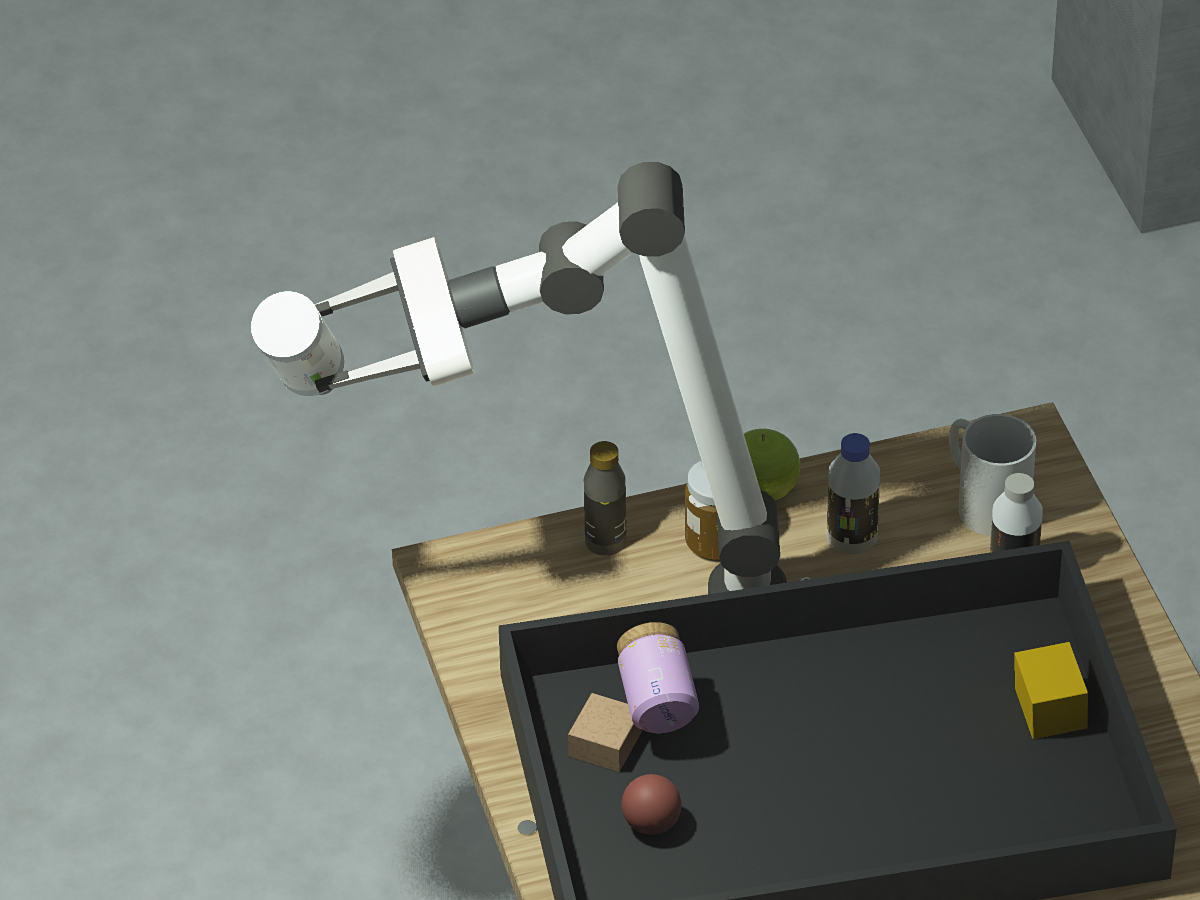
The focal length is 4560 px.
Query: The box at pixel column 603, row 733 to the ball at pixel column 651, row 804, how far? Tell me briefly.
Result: My estimate is 0.12 metres.
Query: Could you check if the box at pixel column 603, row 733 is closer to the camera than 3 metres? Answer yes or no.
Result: no
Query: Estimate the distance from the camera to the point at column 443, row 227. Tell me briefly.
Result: Somewhere near 6.26 metres.
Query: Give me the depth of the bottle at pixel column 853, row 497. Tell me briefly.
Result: Close to 4.76 metres.
